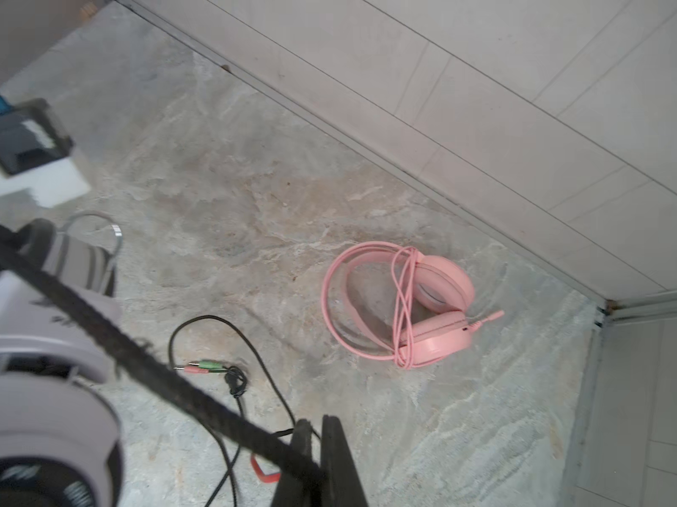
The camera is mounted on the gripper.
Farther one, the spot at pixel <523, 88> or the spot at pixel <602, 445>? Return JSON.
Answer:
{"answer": "spot at pixel <602, 445>"}
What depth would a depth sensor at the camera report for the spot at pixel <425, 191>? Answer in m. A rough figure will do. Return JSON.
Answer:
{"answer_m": 0.58}
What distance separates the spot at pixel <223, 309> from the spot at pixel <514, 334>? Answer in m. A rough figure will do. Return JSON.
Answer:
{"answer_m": 0.50}
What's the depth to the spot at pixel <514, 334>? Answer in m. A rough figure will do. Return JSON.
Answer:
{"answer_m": 0.52}
